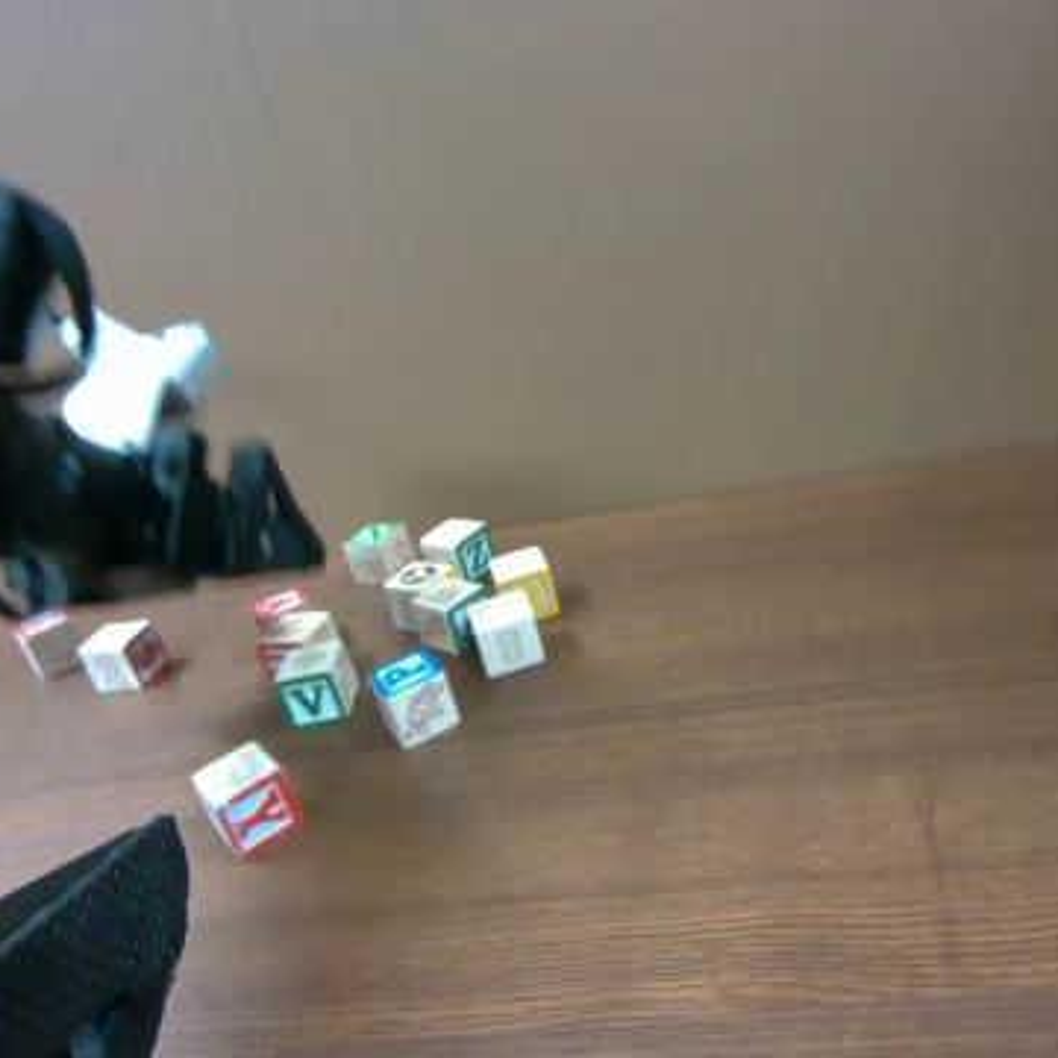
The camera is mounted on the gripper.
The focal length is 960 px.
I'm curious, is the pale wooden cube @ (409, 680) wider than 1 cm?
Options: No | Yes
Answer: Yes
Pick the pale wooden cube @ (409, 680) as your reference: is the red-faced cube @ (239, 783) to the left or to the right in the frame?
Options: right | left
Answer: left
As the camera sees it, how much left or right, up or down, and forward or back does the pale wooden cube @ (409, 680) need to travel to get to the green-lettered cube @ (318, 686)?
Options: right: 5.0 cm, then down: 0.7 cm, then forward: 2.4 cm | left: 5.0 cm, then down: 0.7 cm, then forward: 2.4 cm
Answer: left: 5.0 cm, then down: 0.7 cm, then forward: 2.4 cm
